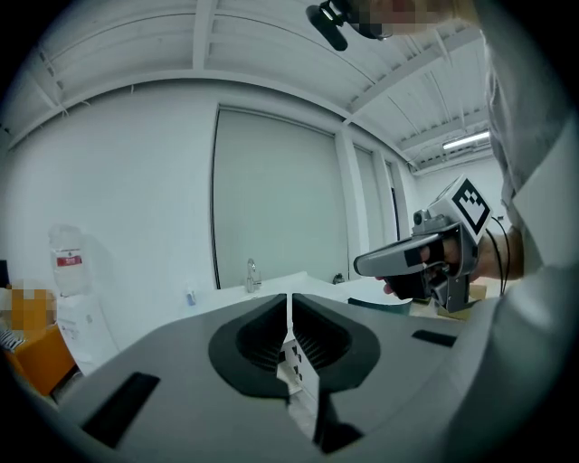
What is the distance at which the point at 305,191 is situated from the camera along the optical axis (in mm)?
1447

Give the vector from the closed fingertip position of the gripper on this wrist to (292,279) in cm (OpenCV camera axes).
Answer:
(2.0, 35.3, 100.8)

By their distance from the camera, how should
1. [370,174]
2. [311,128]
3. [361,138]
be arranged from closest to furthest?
[311,128] < [361,138] < [370,174]

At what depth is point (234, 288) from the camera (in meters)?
0.917

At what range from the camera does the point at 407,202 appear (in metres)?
2.503

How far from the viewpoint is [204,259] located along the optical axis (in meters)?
0.842

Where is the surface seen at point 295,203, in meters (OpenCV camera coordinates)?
(0.062, -0.287, 1.376)

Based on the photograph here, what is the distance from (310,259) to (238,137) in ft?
4.754

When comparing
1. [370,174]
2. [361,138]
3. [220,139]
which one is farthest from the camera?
[370,174]

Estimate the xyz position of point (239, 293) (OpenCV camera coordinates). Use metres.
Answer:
(-0.355, 0.438, 0.891)

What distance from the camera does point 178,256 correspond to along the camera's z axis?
0.767 meters

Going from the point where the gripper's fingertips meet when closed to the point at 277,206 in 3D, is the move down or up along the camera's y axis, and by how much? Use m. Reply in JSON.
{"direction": "up", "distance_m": 0.295}

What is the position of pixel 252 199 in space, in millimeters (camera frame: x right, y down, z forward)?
(-325, -290, 1177)

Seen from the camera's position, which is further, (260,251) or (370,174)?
(370,174)

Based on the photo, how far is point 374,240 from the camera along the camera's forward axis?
2.038m

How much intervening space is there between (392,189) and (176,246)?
3.732m

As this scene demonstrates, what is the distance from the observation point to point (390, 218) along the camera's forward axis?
6.903 feet

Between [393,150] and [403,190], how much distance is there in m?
0.932

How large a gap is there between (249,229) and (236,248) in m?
0.193

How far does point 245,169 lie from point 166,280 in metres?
1.096

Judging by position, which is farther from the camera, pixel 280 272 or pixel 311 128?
pixel 311 128

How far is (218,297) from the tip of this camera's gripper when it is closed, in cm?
94.9

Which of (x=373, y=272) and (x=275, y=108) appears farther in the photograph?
(x=275, y=108)

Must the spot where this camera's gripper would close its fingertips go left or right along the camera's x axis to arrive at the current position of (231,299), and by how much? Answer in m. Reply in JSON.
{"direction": "left", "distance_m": 0.399}

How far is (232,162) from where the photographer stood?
3.642ft

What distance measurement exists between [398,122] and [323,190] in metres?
2.085

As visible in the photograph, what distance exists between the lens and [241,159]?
3.756ft
